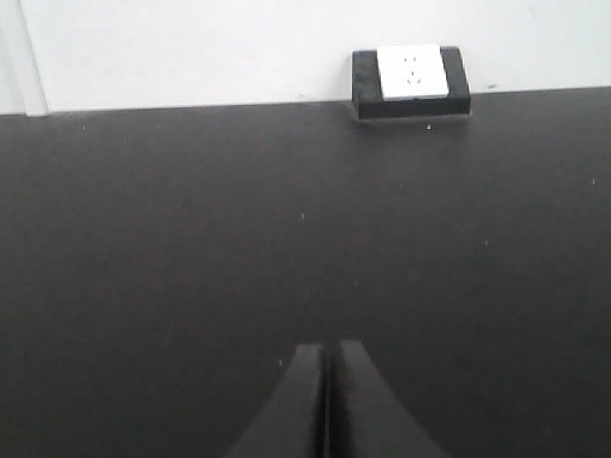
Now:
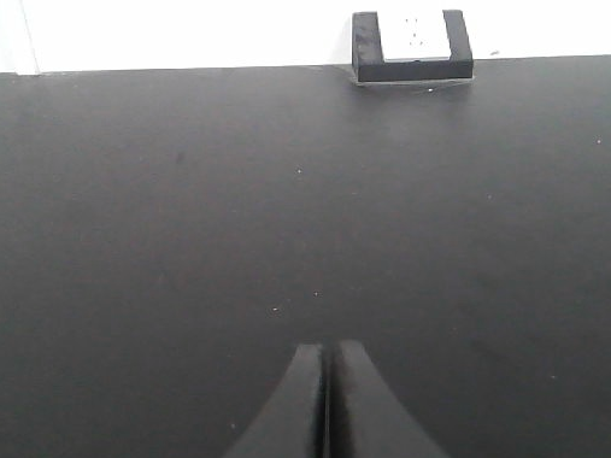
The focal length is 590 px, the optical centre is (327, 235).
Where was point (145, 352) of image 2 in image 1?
[153, 409]
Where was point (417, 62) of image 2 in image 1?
[415, 99]
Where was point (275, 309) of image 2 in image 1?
[278, 362]
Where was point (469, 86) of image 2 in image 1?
[467, 122]
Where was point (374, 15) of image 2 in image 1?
[373, 53]
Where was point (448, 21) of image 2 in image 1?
[446, 58]
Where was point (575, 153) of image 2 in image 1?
[570, 194]
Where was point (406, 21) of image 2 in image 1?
[405, 59]
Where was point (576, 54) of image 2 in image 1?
[572, 87]
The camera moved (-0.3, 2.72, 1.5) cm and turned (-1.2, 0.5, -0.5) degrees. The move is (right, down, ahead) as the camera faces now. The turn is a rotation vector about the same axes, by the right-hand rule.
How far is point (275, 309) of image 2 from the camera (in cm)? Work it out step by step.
Match in image 1: (278, 362)
Lens distortion: small
Corrected for the turn = (278, 362) rotated by (1.2, -0.5, 0.5) degrees = (272, 349)
Shift in y = 349 - 309 = 40 px
Pixels from centre = 349 - 235 = 114 px
Depth = (focal length * move down - pixels from centre * move ahead) / shift = (590 * 2.72 - 114 * 1.5) / 40 = (1604.8 - 171) / 40 = 1433.8 / 40 = 35.8 cm
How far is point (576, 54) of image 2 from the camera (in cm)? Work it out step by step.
Match in image 1: (572, 87)
Lens distortion: small
Corrected for the turn = (572, 87) rotated by (1.2, -0.5, 0.5) degrees = (569, 76)
Shift in y = 76 - 54 = 22 px
Pixels from centre = 76 - 235 = -159 px
Depth = (focal length * move down - pixels from centre * move ahead) / shift = (590 * 2.72 - (-159) * 1.5) / 22 = (1604.8 - (-238.5)) / 22 = 1843.3 / 22 = 83.8 cm
